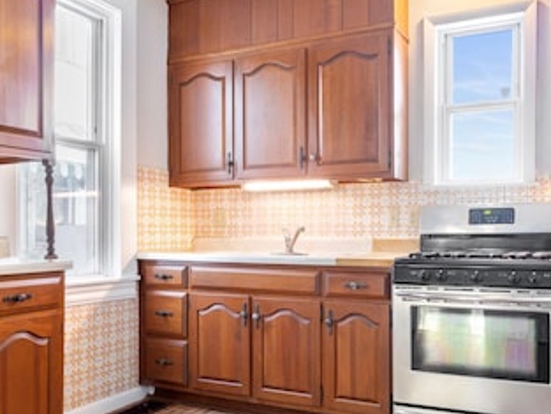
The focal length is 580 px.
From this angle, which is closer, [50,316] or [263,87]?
[50,316]

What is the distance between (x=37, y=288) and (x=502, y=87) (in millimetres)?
2730

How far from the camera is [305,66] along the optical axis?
3.62m

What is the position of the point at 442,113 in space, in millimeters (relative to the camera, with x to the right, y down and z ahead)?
(1014, -559, 3560)

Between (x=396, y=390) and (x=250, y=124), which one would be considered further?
(x=250, y=124)

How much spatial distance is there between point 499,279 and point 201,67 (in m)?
2.38

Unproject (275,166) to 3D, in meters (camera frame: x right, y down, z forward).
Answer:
(0.00, -0.25, 3.69)

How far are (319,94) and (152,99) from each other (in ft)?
3.76

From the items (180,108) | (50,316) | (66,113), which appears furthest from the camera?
(180,108)

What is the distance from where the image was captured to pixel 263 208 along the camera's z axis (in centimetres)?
403

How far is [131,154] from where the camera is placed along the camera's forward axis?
369 centimetres

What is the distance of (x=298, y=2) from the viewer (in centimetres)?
368

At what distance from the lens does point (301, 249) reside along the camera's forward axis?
3.84 meters

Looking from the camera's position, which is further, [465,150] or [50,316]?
[465,150]

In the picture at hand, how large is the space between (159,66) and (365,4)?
4.72 ft

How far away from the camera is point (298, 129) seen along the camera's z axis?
3.62 m

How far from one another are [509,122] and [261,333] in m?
1.88

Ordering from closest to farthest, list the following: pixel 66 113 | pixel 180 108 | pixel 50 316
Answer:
1. pixel 50 316
2. pixel 66 113
3. pixel 180 108

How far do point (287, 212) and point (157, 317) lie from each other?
1.10m

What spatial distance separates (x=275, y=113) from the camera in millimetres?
3700

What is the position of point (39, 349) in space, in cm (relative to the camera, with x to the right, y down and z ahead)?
(-101, 61, 247)

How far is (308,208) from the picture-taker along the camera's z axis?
3880mm

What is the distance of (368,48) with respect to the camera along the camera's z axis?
344cm
